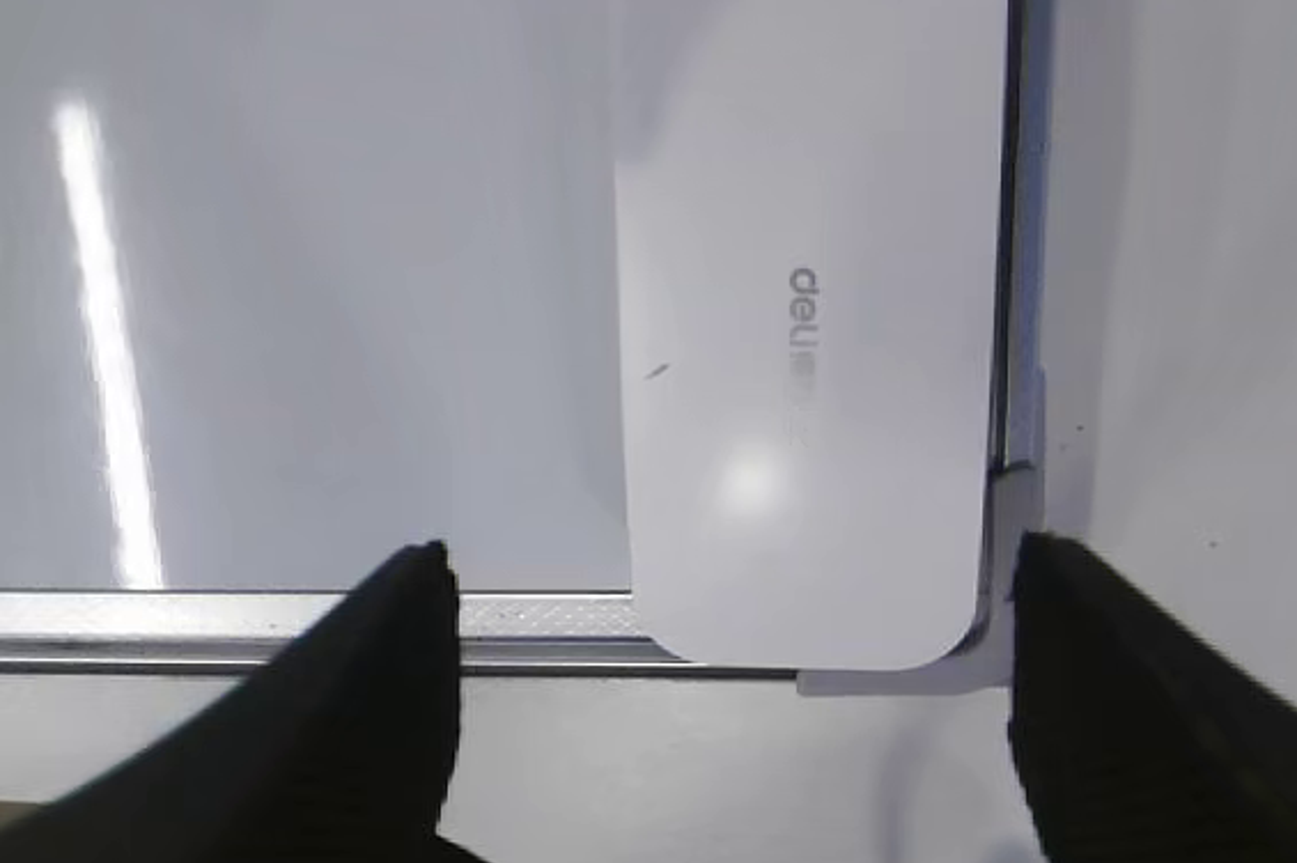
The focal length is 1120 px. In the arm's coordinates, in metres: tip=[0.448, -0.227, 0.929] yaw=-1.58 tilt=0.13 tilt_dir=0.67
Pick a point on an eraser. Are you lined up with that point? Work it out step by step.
Eraser: pixel (809, 281)
Going straight down, the gripper lands at: (755, 392)
Offset right in the picture ≈ 0.008 m
Offset up in the picture ≈ 0.019 m
Picture right, in the arm's axes = (cos(yaw), sin(yaw)) = (cos(-1.58), sin(-1.58)) = (-0.009, -1.000)
Picture up, in the arm's axes = (-sin(yaw), cos(yaw)) = (1.000, -0.009)
Move = offset right × picture right + offset up × picture up = 0.008 × (-0.009, -1.000) + 0.019 × (1.000, -0.009) = (0.019, -0.008) m
Goal = tip + move = (0.448, -0.227) + (0.019, -0.008) = (0.467, -0.235) m
Length of the move = √(0.019² + (-0.008)²) = 0.021 m
Lined up (within 0.02 m)? 0.021 ≥ 0.02, so no
